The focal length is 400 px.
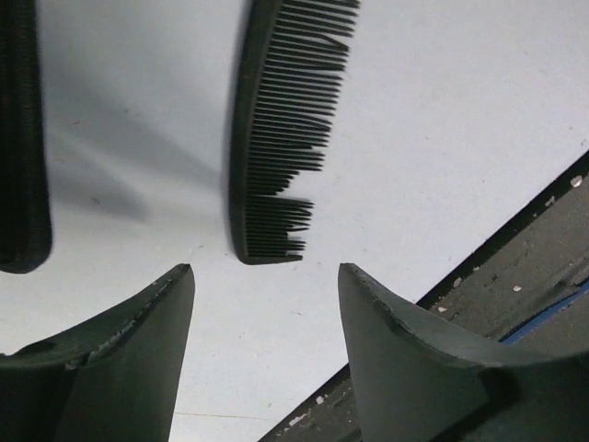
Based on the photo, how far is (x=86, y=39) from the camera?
121mm

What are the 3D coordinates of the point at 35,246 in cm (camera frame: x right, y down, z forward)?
(-7.9, 0.8, 11.5)

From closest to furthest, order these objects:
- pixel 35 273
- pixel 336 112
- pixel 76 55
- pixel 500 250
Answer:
pixel 76 55 → pixel 336 112 → pixel 35 273 → pixel 500 250

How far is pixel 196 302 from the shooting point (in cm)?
19.1

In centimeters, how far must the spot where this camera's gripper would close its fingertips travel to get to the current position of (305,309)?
6.2

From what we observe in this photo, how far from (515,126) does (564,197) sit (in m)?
0.046

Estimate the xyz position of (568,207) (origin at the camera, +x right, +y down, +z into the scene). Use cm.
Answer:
(12.2, -0.6, 18.3)

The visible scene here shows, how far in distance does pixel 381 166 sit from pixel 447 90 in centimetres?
3.6

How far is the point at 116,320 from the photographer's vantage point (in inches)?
3.42

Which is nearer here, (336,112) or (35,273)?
(336,112)

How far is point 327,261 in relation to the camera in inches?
7.32

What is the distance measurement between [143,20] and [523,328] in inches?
9.38

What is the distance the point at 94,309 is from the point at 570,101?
0.728 ft

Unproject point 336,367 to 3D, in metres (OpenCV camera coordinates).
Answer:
(0.024, 0.086, 0.233)

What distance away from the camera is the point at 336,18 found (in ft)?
0.421

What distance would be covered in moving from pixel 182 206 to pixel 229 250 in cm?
3.0

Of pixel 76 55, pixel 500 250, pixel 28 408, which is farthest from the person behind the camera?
pixel 500 250

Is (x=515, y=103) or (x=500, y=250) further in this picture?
(x=500, y=250)

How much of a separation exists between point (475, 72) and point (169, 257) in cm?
14.1

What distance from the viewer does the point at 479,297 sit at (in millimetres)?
210

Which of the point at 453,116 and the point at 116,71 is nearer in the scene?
the point at 116,71

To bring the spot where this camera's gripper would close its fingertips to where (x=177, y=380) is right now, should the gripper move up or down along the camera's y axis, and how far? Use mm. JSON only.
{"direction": "down", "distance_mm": 29}

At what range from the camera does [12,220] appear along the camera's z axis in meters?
0.107

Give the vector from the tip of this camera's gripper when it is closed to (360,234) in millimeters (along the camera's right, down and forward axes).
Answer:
(41, -13, 31)

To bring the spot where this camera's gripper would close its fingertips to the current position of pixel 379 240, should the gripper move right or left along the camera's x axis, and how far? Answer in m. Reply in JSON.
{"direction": "right", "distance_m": 0.050}

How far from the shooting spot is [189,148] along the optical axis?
0.146m

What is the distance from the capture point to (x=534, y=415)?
1.82 inches
